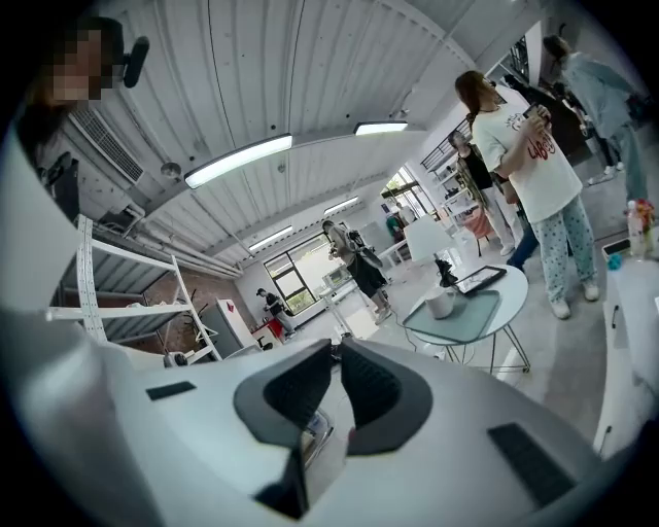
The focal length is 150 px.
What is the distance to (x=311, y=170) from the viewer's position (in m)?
2.756

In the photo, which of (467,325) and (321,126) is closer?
(467,325)

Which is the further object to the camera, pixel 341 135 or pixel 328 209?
pixel 328 209

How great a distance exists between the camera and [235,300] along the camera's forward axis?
13.177ft

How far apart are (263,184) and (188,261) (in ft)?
6.367

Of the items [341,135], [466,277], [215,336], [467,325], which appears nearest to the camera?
[467,325]

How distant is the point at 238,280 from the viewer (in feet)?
14.083

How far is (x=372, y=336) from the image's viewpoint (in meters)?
2.032

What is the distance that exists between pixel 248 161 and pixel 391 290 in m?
3.325

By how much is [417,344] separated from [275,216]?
3.632 metres

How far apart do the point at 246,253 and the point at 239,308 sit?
1622 mm

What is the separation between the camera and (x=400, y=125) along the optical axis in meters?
2.031

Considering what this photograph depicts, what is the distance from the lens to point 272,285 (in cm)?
440.7

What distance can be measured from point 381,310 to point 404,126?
3220mm

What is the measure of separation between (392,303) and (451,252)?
5.789ft

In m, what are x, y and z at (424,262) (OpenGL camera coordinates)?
(2.253, -0.001, -3.556)

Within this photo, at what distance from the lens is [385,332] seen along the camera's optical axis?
1.896m

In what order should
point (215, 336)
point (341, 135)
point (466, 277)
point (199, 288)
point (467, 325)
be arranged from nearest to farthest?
point (467, 325) < point (466, 277) < point (215, 336) < point (341, 135) < point (199, 288)

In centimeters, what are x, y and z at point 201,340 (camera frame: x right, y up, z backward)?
(-144.1, -84.1, -128.9)

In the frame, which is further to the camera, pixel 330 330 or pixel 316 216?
pixel 316 216

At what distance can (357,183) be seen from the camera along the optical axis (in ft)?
13.574

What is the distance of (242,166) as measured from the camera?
1.785m

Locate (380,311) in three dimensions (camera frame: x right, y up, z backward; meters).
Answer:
(0.725, -0.756, -2.318)
